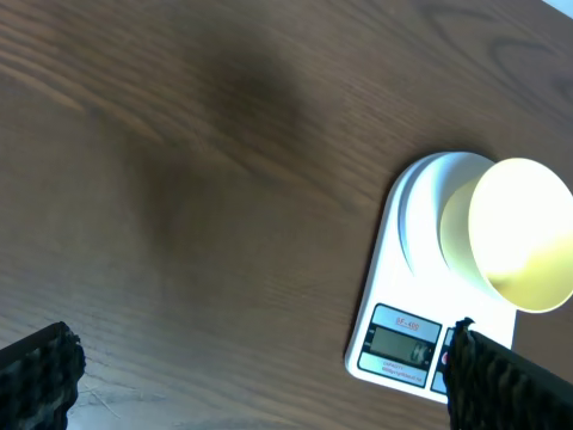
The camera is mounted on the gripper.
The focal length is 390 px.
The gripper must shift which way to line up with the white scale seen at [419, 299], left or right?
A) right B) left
A) right

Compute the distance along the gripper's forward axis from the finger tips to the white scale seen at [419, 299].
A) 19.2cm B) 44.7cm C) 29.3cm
A) 19.2cm

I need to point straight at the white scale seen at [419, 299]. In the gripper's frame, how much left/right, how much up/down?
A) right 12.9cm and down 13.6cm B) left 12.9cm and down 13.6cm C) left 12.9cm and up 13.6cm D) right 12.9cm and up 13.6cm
A) right 12.9cm and down 13.6cm

